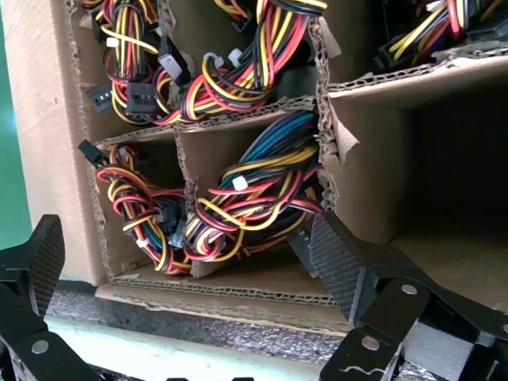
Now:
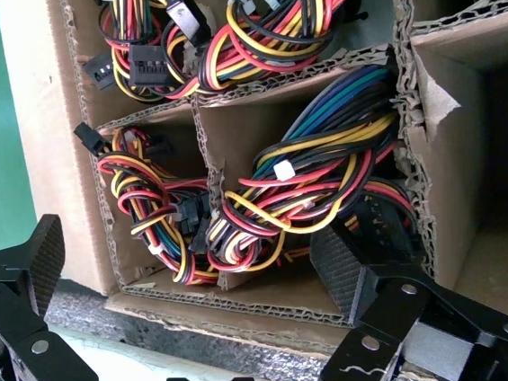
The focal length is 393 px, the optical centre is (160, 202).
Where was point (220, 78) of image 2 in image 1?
[197, 112]
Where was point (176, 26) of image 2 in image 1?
[164, 70]
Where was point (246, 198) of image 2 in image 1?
[213, 203]
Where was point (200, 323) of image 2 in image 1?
[176, 304]
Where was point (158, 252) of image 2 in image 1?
[144, 246]
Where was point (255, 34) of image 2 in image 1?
[222, 84]
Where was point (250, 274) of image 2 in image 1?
[216, 265]
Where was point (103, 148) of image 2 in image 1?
[102, 161]
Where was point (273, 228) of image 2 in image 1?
[233, 226]
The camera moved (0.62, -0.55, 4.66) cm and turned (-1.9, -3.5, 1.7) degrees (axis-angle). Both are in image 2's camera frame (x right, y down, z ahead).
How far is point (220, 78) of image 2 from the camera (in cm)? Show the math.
Match in image 1: (197, 112)
Lens distortion: small
Corrected for the turn = (197, 112) rotated by (1.9, 3.5, -1.7) degrees = (219, 96)
Parallax in y = 96 - 78 = 18 px
Pixels from centre = 96 - 202 = -106 px
Depth = (focal length × move down - pixels from centre × move ahead) / parallax = (393 × (-0.55) - (-106) × 4.66) / 18 = (-216.15 - (-493.96)) / 18 = 277.81 / 18 = 15.4 cm
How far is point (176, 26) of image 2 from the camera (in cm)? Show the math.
Match in image 1: (164, 70)
Lens distortion: small
Corrected for the turn = (164, 70) rotated by (1.9, 3.5, -1.7) degrees = (184, 55)
Parallax in y = 55 - 26 = 29 px
Pixels from centre = 55 - 202 = -147 px
Depth = (focal length × move down - pixels from centre × move ahead) / parallax = (393 × (-0.55) - (-147) × 4.66) / 29 = (-216.15 - (-685.02)) / 29 = 468.87 / 29 = 16.2 cm
